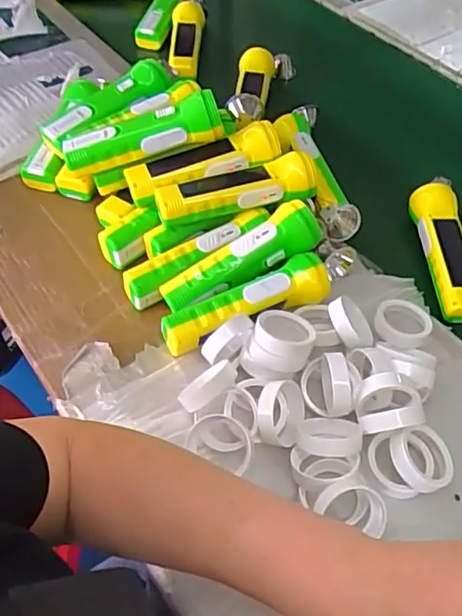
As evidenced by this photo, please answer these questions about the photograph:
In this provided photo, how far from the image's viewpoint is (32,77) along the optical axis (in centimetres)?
63.0

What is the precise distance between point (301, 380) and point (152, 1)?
0.536m

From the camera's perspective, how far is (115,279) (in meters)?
0.533

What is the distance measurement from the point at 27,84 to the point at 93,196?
0.172 m

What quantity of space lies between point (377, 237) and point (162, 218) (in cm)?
26.8

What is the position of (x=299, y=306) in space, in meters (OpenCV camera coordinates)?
(0.065, -0.001, 0.527)

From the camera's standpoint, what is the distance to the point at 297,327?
48.3 centimetres

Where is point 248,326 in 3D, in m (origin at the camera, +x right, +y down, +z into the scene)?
(0.015, 0.016, 0.480)

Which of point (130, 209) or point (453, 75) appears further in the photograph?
point (453, 75)

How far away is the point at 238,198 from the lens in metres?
0.524

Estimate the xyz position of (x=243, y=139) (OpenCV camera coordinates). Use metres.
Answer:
(0.012, -0.161, 0.532)

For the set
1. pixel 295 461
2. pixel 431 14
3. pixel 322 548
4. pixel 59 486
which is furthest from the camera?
pixel 431 14

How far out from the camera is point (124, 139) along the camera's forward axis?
0.501 metres

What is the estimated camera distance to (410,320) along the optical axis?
52.9 centimetres

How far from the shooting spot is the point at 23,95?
62.1 centimetres

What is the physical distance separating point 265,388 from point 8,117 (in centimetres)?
41.3

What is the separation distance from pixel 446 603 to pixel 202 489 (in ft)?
0.456

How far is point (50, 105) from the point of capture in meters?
0.627

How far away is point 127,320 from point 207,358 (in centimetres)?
9.1

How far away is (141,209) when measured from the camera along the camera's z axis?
536 mm

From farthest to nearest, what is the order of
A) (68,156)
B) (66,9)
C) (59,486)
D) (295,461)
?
(66,9) > (68,156) > (295,461) > (59,486)

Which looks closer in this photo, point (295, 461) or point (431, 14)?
point (295, 461)

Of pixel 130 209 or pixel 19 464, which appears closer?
pixel 19 464
